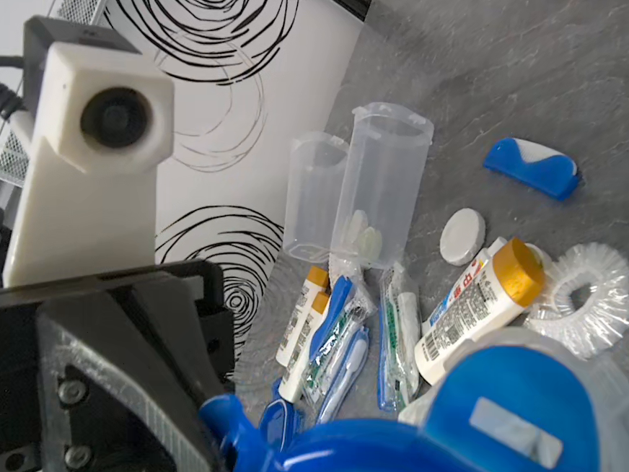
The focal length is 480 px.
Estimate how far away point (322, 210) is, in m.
0.601
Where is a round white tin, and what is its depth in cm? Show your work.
Pixel: (463, 235)
Edges: (451, 265), (474, 210)
Apparent size = sqrt((474 - 451)**2 + (265 - 210)**2) = 60 px
True size ~ 4.7 cm
Distance = focal length * true size / apparent size = 480 * 4.7 / 60 = 37.6 cm
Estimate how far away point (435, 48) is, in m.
0.574
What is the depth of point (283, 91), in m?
0.844
